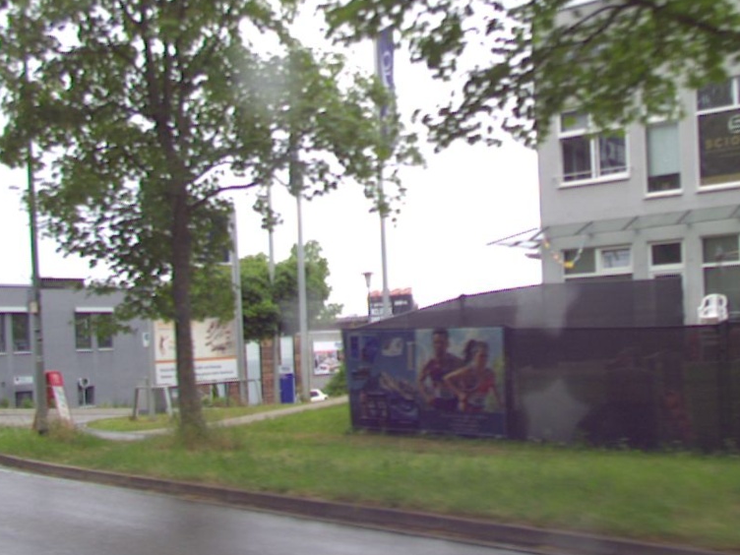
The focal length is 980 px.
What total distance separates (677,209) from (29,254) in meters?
14.9

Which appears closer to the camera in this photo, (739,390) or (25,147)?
(739,390)

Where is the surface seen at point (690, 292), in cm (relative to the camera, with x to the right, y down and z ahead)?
(769, 37, 2335)

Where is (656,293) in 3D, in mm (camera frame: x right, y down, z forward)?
(6813, 376, 23140)

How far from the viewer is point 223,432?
13719mm

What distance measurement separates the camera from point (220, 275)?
15193mm

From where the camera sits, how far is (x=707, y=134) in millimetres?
23310

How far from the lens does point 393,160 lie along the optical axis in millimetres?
14033

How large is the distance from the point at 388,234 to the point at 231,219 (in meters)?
8.38

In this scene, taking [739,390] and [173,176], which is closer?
[739,390]

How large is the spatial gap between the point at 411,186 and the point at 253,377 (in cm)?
1127

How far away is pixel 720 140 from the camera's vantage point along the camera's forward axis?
23.1 meters

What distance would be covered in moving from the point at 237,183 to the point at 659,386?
21.8 feet

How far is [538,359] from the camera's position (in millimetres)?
14868

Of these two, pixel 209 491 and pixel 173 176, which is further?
pixel 173 176

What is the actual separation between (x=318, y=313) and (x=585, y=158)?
857 cm

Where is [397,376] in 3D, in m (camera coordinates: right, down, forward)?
(0.48, 1.64, 16.60)

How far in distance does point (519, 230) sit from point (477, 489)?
17804 millimetres

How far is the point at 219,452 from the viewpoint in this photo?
12.6 m

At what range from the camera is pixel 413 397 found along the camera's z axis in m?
16.4

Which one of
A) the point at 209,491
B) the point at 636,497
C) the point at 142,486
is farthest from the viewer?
the point at 142,486

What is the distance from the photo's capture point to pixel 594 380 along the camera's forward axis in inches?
558

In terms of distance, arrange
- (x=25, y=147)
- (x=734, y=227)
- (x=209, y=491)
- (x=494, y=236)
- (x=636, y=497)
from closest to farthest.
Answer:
(x=636, y=497) < (x=209, y=491) < (x=25, y=147) < (x=734, y=227) < (x=494, y=236)
